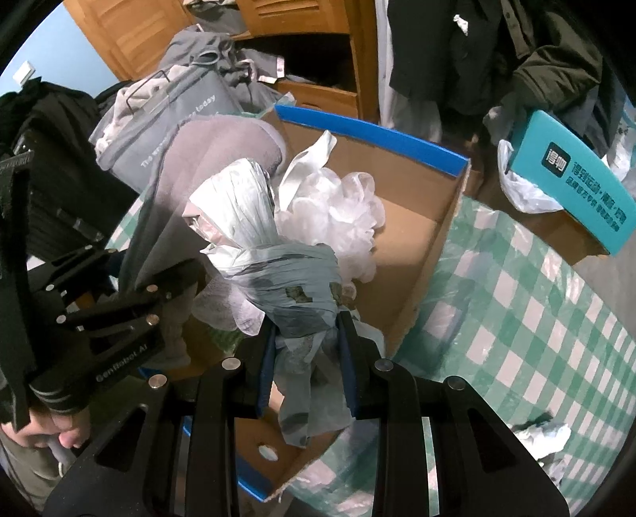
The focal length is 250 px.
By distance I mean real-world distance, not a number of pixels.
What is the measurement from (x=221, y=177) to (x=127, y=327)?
3.23 inches

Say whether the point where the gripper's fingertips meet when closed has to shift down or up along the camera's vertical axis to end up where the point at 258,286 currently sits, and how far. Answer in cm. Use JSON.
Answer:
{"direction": "up", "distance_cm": 2.4}

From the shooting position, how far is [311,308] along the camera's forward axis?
0.107m

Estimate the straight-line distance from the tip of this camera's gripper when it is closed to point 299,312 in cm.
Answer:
2.8

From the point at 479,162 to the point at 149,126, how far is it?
81.1 centimetres

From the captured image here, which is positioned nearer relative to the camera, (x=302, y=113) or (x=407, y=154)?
(x=407, y=154)

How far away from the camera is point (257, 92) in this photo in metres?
0.719

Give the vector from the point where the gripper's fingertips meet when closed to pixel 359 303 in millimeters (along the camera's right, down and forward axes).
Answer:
(53, 11, 121)

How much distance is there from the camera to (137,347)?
0.282 feet

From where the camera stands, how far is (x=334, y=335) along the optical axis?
111 millimetres

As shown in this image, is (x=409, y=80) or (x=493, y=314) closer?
(x=493, y=314)

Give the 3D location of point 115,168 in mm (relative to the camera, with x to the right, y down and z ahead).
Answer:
(-409, -189, 377)

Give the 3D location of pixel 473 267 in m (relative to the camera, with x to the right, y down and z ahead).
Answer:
(0.177, 0.011, 0.219)

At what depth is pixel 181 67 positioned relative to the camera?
1.327 ft

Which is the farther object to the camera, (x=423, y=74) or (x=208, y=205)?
(x=423, y=74)

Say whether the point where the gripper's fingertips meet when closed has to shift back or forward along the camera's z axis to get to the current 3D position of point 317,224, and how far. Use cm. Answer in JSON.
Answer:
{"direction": "forward", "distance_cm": 4.9}

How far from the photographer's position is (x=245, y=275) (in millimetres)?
98

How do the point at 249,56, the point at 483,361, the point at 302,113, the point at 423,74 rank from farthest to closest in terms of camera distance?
1. the point at 249,56
2. the point at 423,74
3. the point at 302,113
4. the point at 483,361

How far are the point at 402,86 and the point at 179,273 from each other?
1.649 ft

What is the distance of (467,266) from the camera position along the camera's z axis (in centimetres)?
22.4

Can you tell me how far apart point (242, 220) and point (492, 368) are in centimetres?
26.9

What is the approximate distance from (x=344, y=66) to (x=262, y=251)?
1035 mm

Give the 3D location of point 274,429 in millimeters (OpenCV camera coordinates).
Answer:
(-36, 182, 212)

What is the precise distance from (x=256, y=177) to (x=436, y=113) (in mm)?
739

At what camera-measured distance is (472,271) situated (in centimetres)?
21.8

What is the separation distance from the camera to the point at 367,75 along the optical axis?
54.4 cm

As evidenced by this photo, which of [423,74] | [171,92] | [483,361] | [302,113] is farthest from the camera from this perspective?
[171,92]
